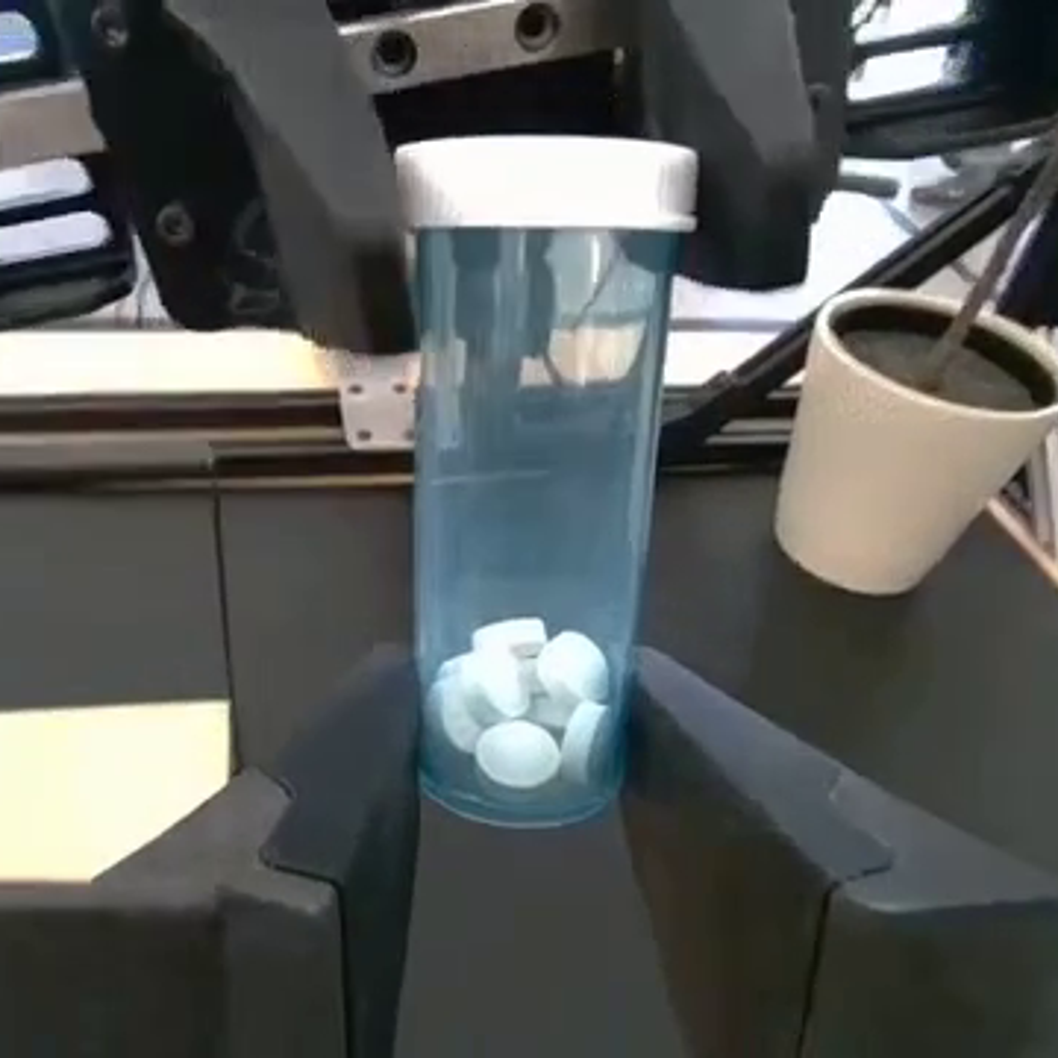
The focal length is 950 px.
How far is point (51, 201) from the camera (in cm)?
15.3
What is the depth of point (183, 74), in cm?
12.1
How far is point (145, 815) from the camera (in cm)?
35.9
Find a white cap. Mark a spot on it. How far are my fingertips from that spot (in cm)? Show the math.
Where the fingertips would meet: pixel (516, 705), depth ≈ 11.0 cm
White cap: pixel (483, 180), depth ≈ 8.0 cm
Ahead = object depth - fingertip depth = 8.0 - 11.0 = -3.0 cm
Right of the fingertips ≈ -0.5 cm
Down from the fingertips ≈ -4.9 cm
Distance = √(ahead² + right² + down²) = √((-3.0)² + (-0.5)² + (-4.9)²) = 5.8 cm
